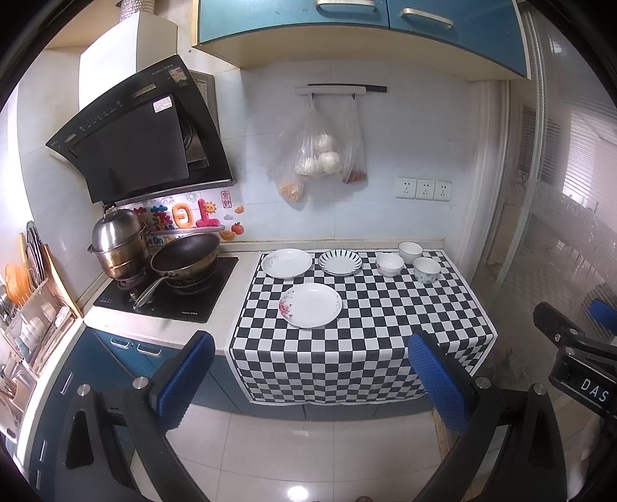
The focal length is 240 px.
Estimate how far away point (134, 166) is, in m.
0.671
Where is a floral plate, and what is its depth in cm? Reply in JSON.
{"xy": [310, 305], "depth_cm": 79.3}
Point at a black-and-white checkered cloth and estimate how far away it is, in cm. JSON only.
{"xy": [358, 332], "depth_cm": 68.3}
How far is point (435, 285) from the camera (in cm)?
83.3
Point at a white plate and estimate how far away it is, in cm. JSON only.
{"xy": [286, 263], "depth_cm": 100.1}
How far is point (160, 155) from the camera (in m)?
0.646
